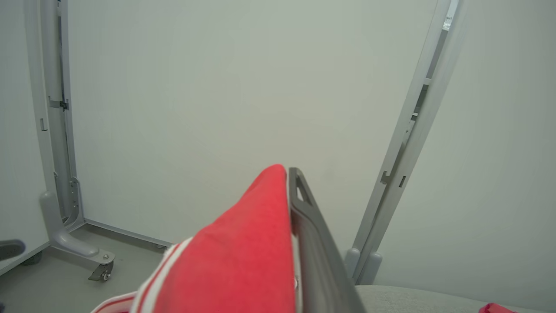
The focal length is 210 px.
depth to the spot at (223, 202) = 69.3 cm
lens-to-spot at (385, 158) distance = 60.1 cm
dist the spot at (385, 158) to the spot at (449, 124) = 17.8 cm
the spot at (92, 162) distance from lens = 70.9 cm
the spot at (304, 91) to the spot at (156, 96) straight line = 42.3 cm
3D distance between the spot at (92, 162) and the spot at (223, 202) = 47.0 cm
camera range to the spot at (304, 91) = 57.2 cm
